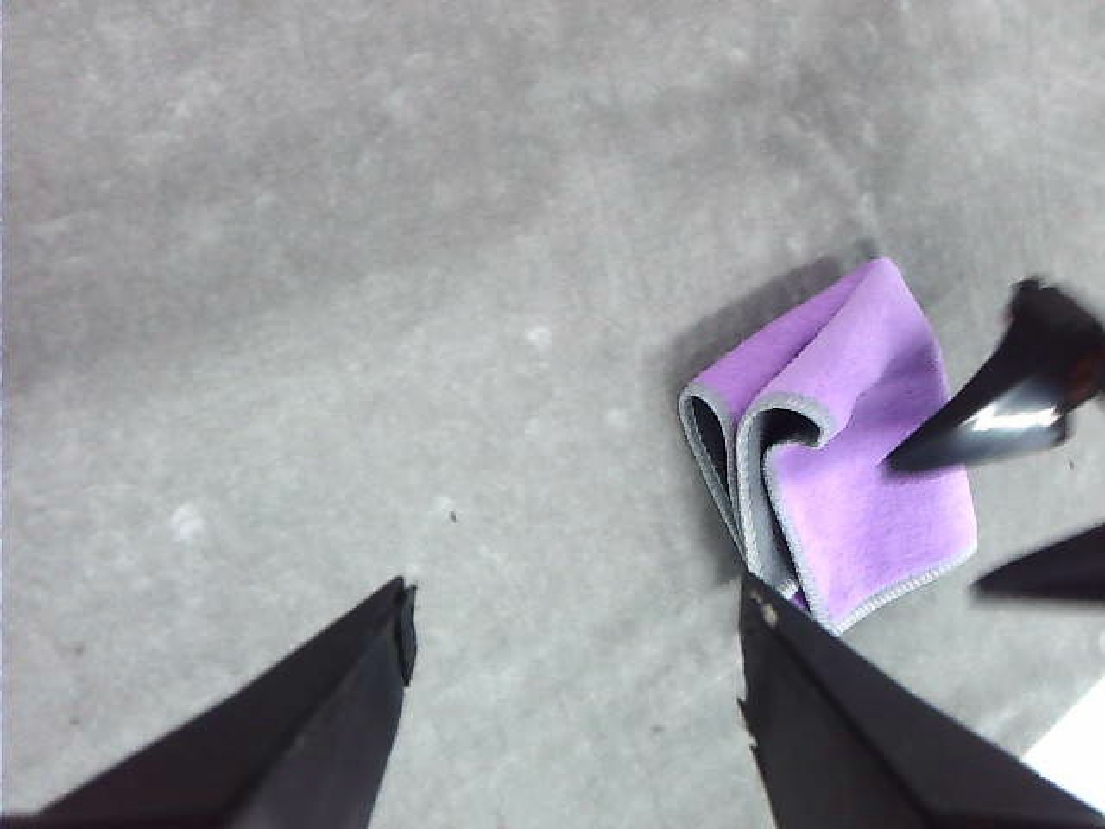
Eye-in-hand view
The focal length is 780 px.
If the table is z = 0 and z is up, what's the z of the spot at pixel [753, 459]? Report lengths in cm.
2.7 centimeters

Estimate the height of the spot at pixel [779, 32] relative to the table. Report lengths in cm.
0.0 centimeters

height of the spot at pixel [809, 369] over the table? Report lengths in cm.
4.4 centimeters

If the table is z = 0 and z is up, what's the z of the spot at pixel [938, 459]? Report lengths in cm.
7.2 centimeters

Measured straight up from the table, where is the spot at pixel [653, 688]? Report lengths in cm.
0.0 centimeters

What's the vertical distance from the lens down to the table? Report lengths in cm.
25.9 centimeters

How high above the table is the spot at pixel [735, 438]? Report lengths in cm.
2.7 centimeters

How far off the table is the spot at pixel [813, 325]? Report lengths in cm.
1.8 centimeters

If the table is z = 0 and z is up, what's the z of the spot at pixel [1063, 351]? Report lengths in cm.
10.1 centimeters

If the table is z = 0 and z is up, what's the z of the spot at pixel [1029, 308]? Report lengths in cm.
8.2 centimeters

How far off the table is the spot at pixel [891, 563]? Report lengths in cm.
2.0 centimeters

